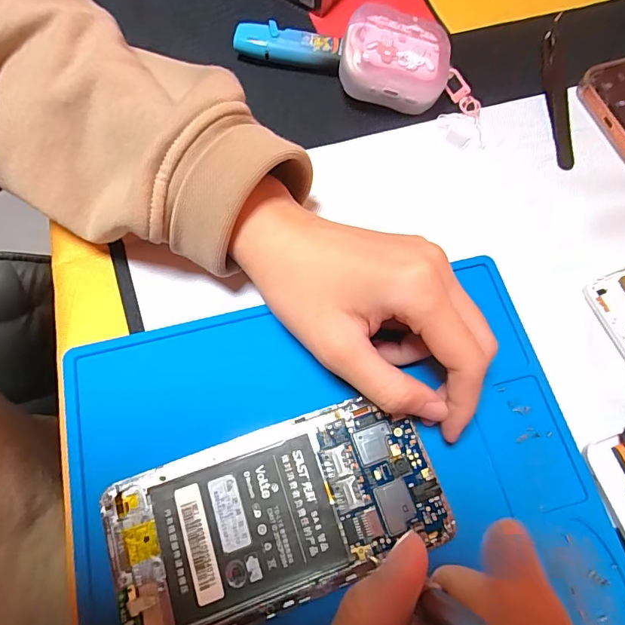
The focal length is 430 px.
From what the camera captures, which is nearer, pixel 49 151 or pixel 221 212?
pixel 221 212

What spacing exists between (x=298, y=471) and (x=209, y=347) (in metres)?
0.076

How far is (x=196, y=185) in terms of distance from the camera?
0.187m

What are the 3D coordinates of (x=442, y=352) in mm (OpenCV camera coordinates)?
(51, 16, 167)

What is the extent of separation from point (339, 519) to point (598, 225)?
216mm

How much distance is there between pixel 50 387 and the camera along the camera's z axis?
1.661 feet

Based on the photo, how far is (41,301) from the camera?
0.463 metres

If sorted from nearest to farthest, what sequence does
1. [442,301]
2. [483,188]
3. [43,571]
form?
[442,301], [483,188], [43,571]

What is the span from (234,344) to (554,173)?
8.53 inches

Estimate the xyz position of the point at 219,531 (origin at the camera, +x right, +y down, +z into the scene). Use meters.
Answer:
(-0.039, 0.093, 0.184)

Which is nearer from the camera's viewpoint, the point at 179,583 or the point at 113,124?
the point at 179,583

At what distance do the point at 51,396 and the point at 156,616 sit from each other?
1.402 feet

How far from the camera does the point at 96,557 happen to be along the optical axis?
18.4 cm

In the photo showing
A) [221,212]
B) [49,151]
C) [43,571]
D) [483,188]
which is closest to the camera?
[221,212]

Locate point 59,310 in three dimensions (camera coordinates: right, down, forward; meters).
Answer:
(-0.132, -0.001, 0.226)

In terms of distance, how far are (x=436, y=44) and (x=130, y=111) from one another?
0.592 feet

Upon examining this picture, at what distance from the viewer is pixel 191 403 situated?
0.213 m

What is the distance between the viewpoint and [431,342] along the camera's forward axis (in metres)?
0.167

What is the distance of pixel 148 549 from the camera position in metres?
0.180

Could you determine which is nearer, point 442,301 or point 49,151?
point 442,301

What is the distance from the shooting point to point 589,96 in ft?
0.899

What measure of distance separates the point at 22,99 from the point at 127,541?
0.203 metres

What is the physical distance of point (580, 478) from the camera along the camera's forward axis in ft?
0.646
